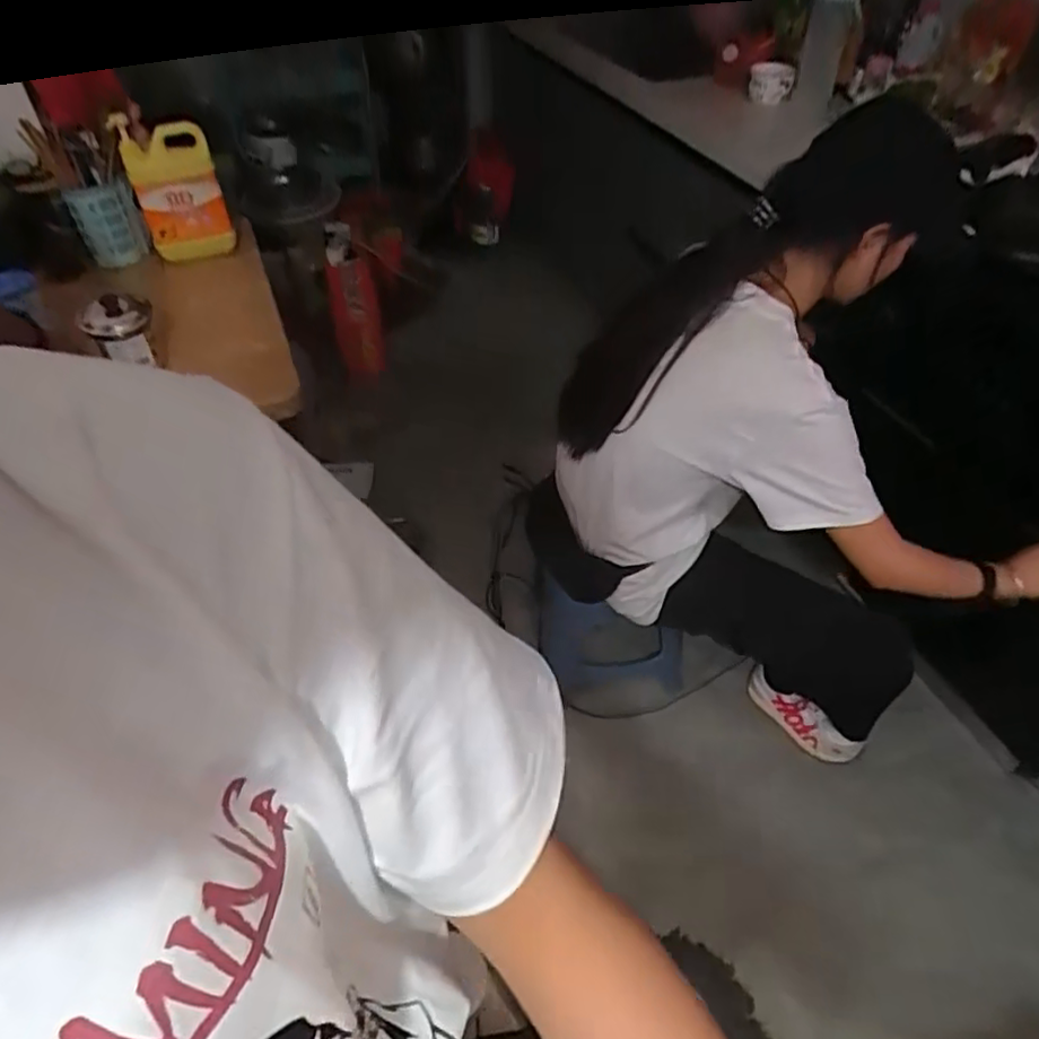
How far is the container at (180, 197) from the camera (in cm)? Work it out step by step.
Edge pixels: (122, 115), (174, 262)
True span ≈ 28.2 cm
Apparent span = sqrt((174 - 122)^2 + (262 - 115)^2) = 156 px
Focal length ≈ 710 px
Depth = focal length * true span / apparent span = 710 * 28.2 / 156 = 128.3 cm
